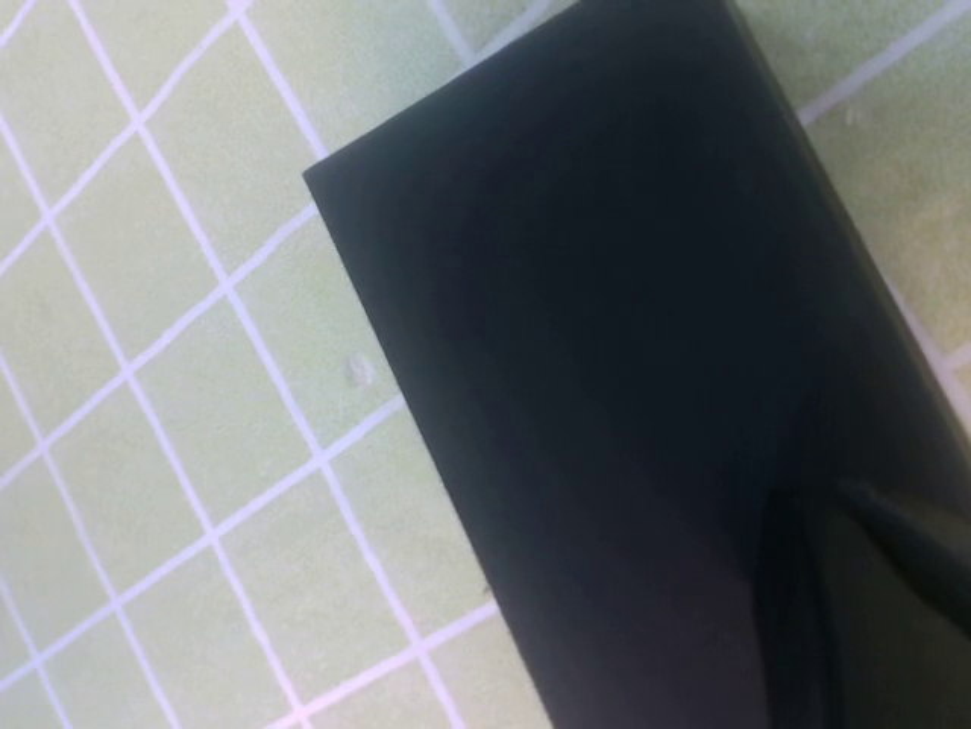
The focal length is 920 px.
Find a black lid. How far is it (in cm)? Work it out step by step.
Location: (607, 304)
Endpoints: (444, 480), (872, 266)
Size in the image = √((872 − 444)² + (480 − 266)²) = 479 px
Physical size ≈ 7.1 cm
Depth = focal length × physical size ÷ size in the image = 920 × 7.1 ÷ 479 = 13.6 cm
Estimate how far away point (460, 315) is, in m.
0.15
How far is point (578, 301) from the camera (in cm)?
14.1
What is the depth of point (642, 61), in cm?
13.3
